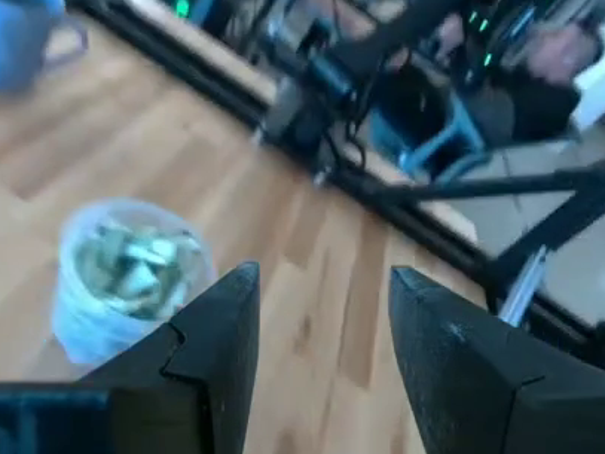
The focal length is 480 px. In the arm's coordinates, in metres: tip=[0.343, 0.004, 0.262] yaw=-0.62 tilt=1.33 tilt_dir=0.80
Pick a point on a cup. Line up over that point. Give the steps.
Cup: at (8, 6)
Spot straight below the gripper: below the image
Error right in the image ~ -0.204 m
Error up in the image ~ 0.358 m
Image right, in the arm's axes = (cos(yaw), sin(yaw)) = (cos(-0.62), sin(-0.62)) = (0.814, -0.581)
Image up, in the arm's axes = (-sin(yaw), cos(yaw)) = (0.581, 0.814)
Move = error right * image right + error up * image up = -0.204 * (0.814, -0.581) + 0.358 * (0.581, 0.814) = (0.042, 0.410) m
New position = tip + move = (0.343, 0.004) + (0.042, 0.410) = (0.385, 0.414) m
Length of the move = sqrt(0.042**2 + 0.410**2) = 0.412 m
Lined up before moving (within 0.02 m)? 0.412 >= 0.02, so no
